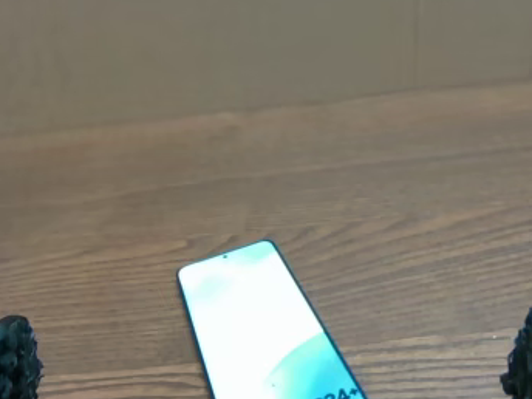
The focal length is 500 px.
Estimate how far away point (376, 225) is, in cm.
39.8
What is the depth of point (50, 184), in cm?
51.3
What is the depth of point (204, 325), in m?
0.314
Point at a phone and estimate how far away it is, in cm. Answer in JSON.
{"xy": [289, 398], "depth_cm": 26.3}
